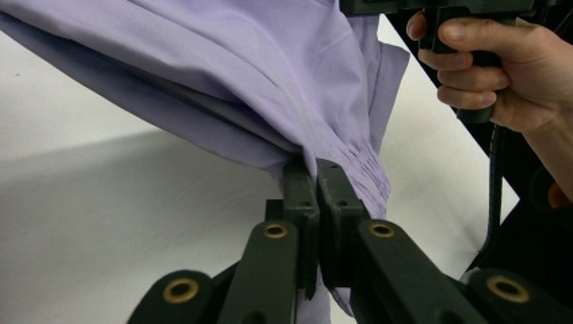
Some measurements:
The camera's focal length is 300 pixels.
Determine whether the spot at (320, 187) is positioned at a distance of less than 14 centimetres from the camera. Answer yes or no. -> Yes.
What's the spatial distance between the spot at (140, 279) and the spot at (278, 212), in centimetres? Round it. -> Roughly 15 centimetres in a straight line.
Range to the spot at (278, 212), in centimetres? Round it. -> I'd say 9 centimetres.
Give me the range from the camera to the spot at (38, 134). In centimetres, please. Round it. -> 19 centimetres or so.
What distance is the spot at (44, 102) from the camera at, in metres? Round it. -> 0.21 metres, roughly.
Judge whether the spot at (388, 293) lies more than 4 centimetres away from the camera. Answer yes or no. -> Yes.
